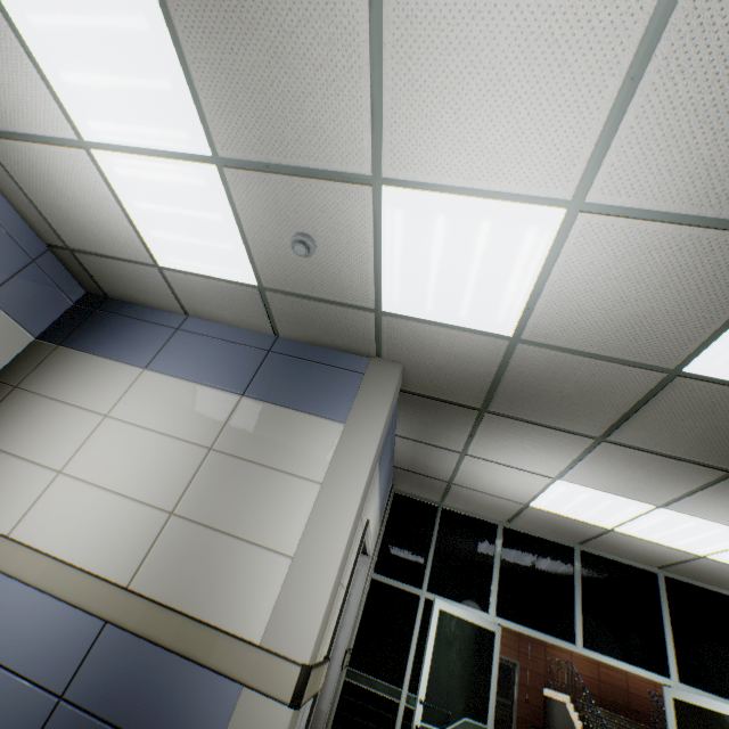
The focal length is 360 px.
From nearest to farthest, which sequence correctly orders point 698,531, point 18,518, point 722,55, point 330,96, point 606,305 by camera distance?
point 722,55 < point 330,96 < point 606,305 < point 18,518 < point 698,531

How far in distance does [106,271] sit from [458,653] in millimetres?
5805

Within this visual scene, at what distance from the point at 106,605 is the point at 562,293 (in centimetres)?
329

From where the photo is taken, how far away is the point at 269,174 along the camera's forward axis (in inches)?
84.5

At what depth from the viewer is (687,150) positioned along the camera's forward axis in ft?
4.84

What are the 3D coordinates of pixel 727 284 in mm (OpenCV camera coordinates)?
(1821, -403, 1830)

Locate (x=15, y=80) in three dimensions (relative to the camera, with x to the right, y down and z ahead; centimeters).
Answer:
(-209, -170, 218)

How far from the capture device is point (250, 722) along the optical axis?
1873mm

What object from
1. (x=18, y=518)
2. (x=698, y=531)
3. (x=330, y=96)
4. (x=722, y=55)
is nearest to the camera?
(x=722, y=55)

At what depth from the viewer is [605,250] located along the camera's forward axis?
1.88 m

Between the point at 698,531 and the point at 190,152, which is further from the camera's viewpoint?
the point at 698,531

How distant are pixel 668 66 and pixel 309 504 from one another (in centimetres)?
280

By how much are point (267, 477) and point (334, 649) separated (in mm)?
2633

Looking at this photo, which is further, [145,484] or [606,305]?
[145,484]

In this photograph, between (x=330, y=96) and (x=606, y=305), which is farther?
(x=606, y=305)

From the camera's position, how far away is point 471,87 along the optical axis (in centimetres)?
153

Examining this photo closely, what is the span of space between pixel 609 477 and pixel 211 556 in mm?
3642

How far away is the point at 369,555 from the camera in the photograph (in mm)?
4422

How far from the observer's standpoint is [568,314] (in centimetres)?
226

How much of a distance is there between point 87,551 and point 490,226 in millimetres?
3232

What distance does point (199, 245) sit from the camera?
111 inches

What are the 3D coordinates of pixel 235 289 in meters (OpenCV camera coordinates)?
(-1.10, -0.64, 3.11)

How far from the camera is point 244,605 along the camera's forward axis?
2.20 meters
